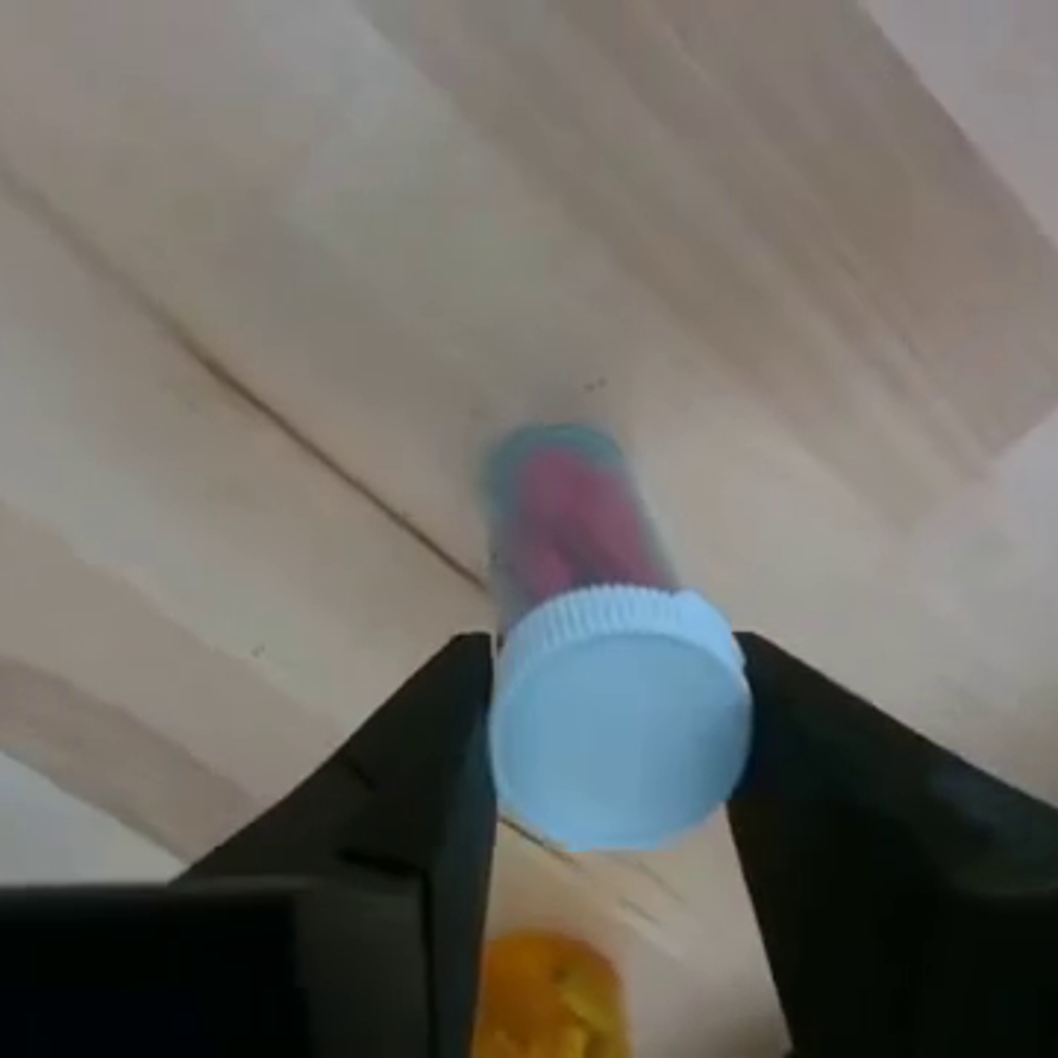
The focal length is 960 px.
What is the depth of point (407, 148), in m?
0.12
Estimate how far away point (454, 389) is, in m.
0.14
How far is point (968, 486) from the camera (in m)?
0.14
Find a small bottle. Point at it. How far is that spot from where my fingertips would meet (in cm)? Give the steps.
Where the fingertips would meet: pixel (627, 684), depth ≈ 10.9 cm
Small bottle: pixel (618, 733), depth ≈ 9.0 cm
Ahead = object depth − fingertip depth = 9.0 − 10.9 = -1.9 cm
Right of the fingertips ≈ -0.3 cm
Down from the fingertips ≈ 0.1 cm
Distance = √(ahead² + right² + down²) = √((-1.9)² + (-0.3)² + 0.1²) = 1.9 cm
